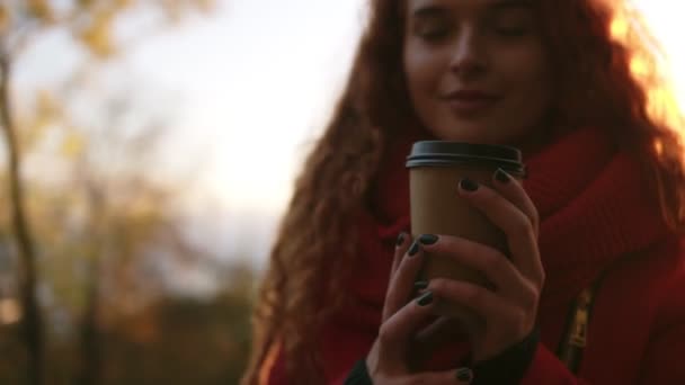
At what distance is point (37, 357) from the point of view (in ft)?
33.1

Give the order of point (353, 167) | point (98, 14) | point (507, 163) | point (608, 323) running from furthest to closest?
point (98, 14) > point (353, 167) > point (608, 323) > point (507, 163)

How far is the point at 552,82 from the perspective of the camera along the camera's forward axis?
1.70 m

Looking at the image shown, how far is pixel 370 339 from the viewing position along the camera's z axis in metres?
1.75

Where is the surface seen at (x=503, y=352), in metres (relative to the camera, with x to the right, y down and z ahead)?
(0.24, 0.24, 1.27)

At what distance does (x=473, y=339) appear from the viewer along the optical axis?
1.28m

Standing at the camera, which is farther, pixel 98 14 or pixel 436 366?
pixel 98 14

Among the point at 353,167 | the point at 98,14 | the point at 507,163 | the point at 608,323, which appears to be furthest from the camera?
the point at 98,14

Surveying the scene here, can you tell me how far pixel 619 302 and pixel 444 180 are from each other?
53cm

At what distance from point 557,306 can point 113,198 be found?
17.1 m

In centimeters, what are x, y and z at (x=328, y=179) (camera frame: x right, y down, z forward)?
(-3, -3, 198)

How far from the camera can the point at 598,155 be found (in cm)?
166

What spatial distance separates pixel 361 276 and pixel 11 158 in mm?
8042

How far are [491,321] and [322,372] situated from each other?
685mm

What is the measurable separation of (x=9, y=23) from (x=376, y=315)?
8.02 meters

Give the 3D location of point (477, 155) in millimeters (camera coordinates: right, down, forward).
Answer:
(190, -52, 1211)

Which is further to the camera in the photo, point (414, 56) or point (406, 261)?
point (414, 56)

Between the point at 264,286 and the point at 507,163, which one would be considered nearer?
the point at 507,163

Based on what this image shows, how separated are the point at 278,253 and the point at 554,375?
0.91 meters

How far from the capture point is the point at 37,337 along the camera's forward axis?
10.0 m

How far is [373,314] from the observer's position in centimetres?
173

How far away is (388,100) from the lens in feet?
6.48

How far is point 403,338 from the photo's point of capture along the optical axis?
1.31 meters
